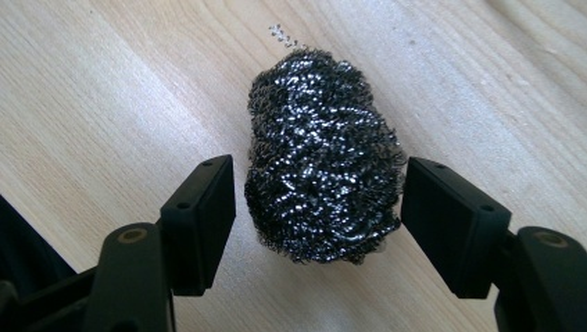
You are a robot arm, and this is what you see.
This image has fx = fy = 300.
Q: Which sits further from the lens, the point at x=347, y=200 or the point at x=181, y=131?
A: point at x=181, y=131
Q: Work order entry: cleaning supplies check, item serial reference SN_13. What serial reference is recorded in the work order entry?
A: The recorded serial reference is SN_13.
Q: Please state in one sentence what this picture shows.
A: The picture shows a shiny metallic scourer made of tangled metal strands resting on a light wooden surface between two black gripper fingers.
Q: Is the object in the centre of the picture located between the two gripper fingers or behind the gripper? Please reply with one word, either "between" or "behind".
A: Between
Q: The point at x=100, y=96 — depth (mm)? Just the number.
A: 129
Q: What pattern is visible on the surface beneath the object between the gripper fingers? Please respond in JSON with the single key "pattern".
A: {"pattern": "wood grain"}
Q: distance camera the steel-wool scourer @ x=322, y=157
Report lengths in mm. Just the number.
A: 77
Q: Range to the point at x=74, y=172 (mm)? Just the number.
A: 133
